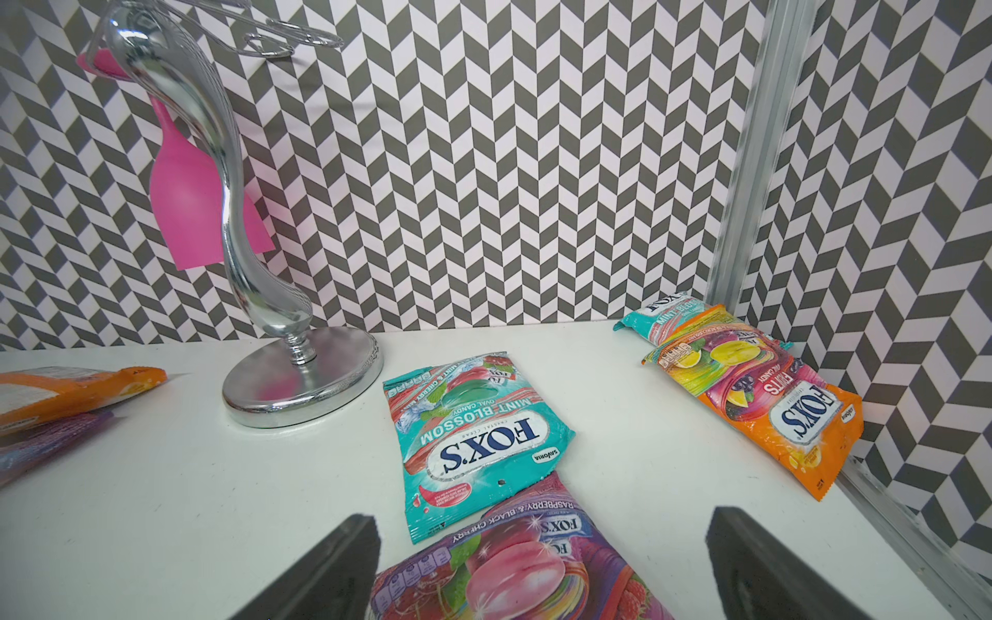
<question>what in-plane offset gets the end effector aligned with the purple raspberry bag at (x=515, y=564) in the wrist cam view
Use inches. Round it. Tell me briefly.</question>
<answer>0 inches left and 4 inches down should do it.</answer>
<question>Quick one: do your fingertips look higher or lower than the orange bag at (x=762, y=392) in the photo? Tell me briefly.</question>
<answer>In the photo, the fingertips appear lower than the orange bag at (x=762, y=392).</answer>
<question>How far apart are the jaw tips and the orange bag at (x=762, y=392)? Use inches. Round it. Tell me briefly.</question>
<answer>I estimate 12 inches.</answer>
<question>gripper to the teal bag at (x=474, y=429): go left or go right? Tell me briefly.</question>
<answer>Should be left.</answer>
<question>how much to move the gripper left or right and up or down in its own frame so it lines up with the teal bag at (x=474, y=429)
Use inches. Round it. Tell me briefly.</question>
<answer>You'd move 2 inches left and 5 inches down.</answer>
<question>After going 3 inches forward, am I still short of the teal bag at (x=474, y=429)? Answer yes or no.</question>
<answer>yes</answer>
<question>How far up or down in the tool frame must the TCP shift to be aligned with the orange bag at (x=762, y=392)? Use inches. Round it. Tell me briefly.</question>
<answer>Go 4 inches down.</answer>
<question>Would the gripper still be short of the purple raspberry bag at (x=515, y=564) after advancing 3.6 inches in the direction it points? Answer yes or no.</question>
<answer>no</answer>
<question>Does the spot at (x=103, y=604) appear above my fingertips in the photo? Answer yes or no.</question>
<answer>No.</answer>
